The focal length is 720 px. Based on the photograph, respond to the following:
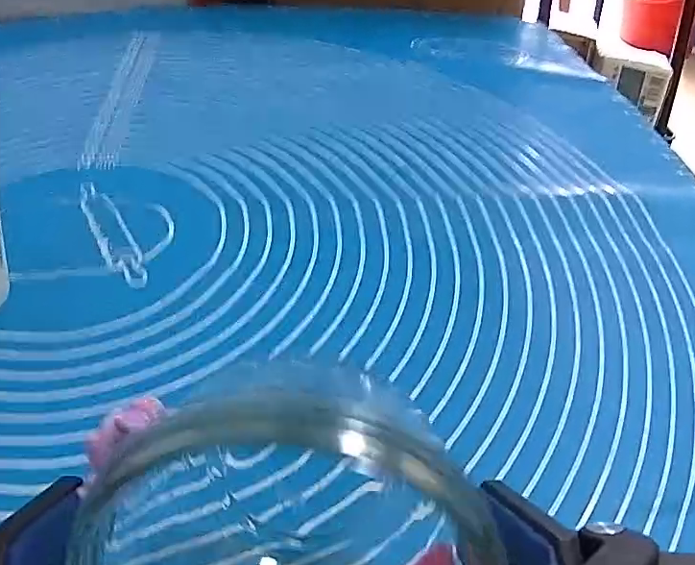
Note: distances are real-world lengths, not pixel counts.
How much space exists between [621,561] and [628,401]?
0.563ft

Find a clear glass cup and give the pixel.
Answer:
(283,528)

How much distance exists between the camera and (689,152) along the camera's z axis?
158.0 cm

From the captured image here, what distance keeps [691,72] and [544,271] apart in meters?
2.158

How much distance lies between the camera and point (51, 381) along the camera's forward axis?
232mm

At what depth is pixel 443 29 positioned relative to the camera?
1.871 ft

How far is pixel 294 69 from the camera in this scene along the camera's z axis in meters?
0.471

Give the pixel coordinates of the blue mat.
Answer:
[475,267]

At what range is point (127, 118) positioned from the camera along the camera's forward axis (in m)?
0.399

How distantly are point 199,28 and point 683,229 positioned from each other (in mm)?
390

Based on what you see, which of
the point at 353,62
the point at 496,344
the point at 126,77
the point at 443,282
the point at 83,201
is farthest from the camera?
the point at 353,62

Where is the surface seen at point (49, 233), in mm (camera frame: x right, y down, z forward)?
(-134, -23, 304)

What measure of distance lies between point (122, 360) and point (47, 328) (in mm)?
37

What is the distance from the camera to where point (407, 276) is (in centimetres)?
29.4

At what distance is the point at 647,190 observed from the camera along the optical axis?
372 millimetres

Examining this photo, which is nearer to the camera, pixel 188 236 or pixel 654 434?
pixel 654 434

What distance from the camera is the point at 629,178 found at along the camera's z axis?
38.1cm

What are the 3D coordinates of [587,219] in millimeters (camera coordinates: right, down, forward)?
(119, -32, 341)

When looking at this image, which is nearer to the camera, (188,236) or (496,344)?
(496,344)
